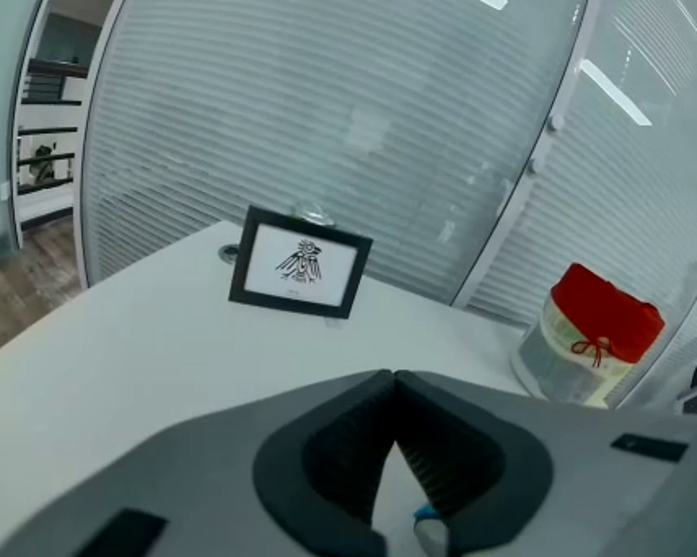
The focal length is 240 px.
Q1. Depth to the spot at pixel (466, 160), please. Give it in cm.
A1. 38.8cm

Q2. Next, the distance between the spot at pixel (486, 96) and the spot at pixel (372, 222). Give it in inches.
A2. 12.9in

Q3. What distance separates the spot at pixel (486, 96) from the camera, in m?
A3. 0.329m

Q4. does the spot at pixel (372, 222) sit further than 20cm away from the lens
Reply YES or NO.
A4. YES

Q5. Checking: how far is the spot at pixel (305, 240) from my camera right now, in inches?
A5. 11.2in

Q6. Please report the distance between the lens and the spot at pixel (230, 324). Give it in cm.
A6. 25.5cm

